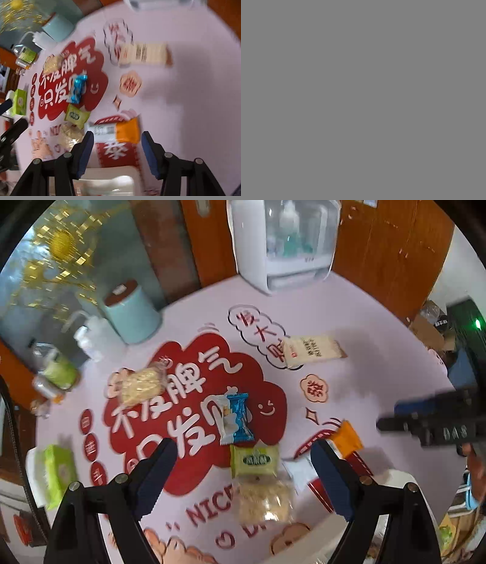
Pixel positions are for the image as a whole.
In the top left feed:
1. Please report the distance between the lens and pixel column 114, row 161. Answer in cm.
22.1 cm
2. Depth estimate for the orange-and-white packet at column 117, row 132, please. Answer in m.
0.218 m
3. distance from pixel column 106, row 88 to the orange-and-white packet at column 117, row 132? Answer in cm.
11.0 cm
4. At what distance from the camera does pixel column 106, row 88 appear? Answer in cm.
27.1 cm
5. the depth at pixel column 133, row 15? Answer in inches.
12.2 in
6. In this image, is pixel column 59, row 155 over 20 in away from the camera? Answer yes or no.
no
